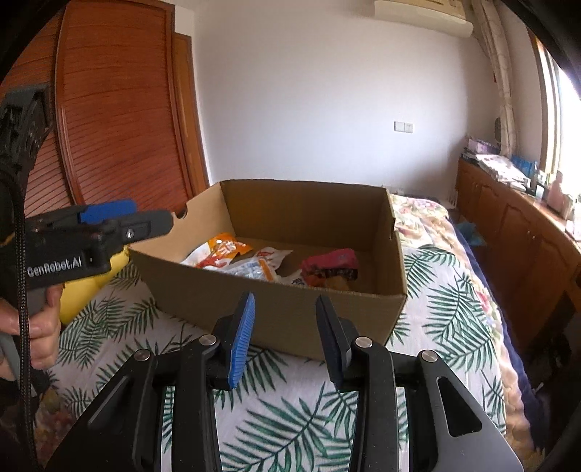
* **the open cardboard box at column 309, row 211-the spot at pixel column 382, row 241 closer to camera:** spot at pixel column 382, row 241
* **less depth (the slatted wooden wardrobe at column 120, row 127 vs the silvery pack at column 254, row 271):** silvery pack
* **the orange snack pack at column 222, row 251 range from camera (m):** 0.367
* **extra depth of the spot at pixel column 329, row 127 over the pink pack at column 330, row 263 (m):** 1.440
